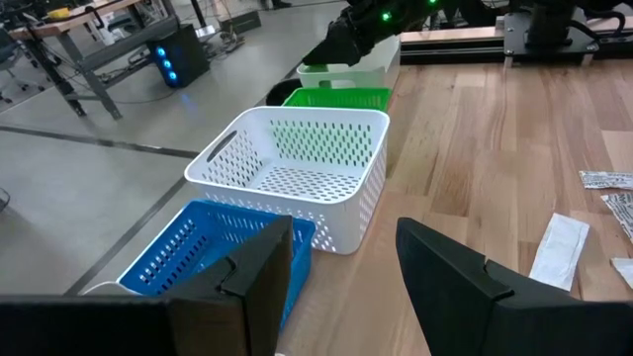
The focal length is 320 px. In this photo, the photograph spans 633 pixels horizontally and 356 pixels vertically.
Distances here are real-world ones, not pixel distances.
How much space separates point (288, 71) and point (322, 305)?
9.849 feet

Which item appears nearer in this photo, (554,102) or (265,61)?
(554,102)

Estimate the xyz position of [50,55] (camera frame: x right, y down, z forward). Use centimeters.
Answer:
(-247.9, -115.7, 293.4)

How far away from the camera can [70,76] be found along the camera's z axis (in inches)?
119.53

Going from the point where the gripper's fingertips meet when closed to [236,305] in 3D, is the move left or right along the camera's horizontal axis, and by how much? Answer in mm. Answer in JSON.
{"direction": "left", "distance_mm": 24}

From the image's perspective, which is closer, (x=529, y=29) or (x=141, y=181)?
(x=529, y=29)

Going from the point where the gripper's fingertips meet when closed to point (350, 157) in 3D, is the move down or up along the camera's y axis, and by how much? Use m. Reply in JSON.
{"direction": "up", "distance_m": 0.048}

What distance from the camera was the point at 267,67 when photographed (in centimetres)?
324.7

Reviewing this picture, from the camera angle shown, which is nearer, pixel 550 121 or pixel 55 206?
pixel 550 121

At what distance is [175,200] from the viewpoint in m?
1.878

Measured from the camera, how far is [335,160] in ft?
1.364

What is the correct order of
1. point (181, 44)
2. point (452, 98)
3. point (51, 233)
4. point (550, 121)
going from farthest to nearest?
point (181, 44) > point (51, 233) > point (452, 98) > point (550, 121)

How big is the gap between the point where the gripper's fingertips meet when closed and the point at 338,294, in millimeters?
202

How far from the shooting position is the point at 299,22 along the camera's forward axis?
4.248m

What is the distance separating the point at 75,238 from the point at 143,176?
1.780ft

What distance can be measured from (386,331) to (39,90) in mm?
5255

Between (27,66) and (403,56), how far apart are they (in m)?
4.706

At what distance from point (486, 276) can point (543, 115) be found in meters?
0.462

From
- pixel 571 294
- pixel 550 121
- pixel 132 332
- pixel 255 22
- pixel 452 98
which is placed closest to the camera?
pixel 132 332

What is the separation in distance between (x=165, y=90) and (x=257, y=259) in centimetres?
369.0

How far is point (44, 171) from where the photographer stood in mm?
2479

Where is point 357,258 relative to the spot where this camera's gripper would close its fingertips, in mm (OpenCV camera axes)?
(29, 58, 208)

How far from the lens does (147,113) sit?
2.972 meters

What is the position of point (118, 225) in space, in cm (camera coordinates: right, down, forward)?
(-114.1, 25.8, 181.0)

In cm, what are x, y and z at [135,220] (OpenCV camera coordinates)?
(-104.8, 22.5, 181.8)

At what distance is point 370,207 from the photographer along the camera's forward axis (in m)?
0.335

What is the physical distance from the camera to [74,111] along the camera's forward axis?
3315 millimetres
